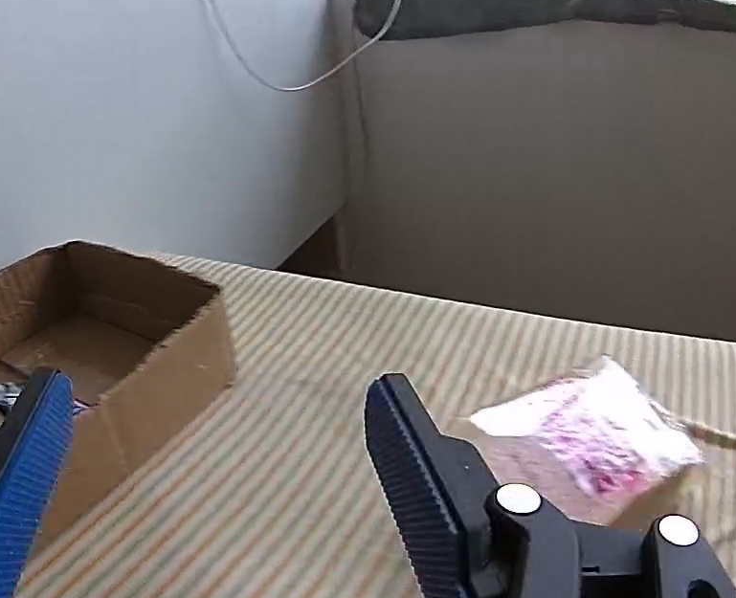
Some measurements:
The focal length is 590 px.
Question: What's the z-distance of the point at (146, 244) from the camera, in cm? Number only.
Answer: 51.2

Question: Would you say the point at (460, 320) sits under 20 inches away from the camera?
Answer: Yes

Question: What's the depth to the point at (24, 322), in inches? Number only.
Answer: 14.5

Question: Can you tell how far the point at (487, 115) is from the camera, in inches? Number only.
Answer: 29.3

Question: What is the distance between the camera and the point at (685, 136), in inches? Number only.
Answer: 25.5

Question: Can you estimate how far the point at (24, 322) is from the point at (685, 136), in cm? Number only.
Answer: 74.0

